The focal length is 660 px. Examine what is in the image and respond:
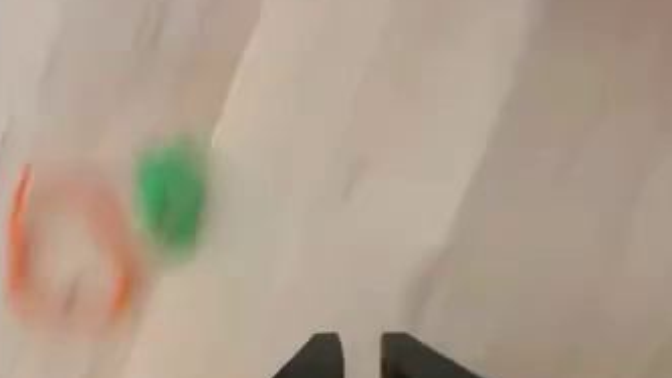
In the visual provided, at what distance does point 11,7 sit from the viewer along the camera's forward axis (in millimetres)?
275

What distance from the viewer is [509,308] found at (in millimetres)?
195

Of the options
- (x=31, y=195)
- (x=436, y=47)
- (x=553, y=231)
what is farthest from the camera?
(x=31, y=195)

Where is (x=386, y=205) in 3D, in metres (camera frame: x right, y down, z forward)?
(0.016, 0.006, 0.212)

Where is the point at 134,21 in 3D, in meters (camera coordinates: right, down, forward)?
(-0.078, -0.064, 0.255)

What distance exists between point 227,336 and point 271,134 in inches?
2.80

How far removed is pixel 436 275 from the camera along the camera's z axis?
20.3cm

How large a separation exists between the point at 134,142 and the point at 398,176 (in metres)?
0.10

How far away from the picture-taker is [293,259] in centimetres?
21.7

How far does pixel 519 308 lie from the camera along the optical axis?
194mm

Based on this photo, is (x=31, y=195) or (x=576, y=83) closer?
(x=576, y=83)

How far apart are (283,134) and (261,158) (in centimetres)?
1.1

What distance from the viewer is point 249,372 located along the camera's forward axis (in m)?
0.21

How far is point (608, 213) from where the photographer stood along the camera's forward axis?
19.3cm

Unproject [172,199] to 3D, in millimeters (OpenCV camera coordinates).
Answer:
(-59, 4, 234)

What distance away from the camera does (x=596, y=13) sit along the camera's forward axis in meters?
0.21

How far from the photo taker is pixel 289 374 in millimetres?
84

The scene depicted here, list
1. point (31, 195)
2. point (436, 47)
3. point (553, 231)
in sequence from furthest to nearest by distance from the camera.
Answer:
point (31, 195), point (436, 47), point (553, 231)

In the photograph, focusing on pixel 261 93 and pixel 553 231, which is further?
pixel 261 93

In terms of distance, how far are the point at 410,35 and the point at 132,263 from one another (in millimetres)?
126

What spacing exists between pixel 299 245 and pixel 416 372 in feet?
0.44

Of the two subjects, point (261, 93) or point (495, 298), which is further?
point (261, 93)

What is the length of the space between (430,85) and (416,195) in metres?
0.04
